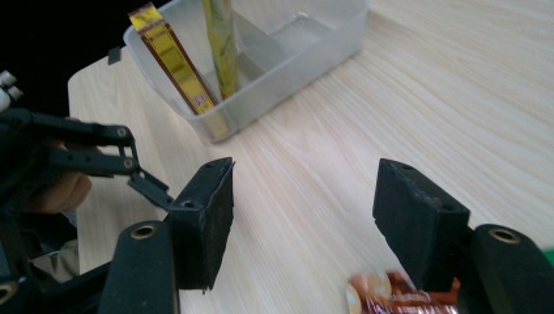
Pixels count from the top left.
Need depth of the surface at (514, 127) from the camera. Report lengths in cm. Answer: about 23.2 centimetres
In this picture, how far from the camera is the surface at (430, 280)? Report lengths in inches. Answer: about 2.9 inches
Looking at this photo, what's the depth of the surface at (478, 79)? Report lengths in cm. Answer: about 26.8 centimetres
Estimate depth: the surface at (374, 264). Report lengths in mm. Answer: about 200 millimetres
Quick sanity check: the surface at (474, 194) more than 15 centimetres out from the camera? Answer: yes
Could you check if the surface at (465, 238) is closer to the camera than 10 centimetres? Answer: yes
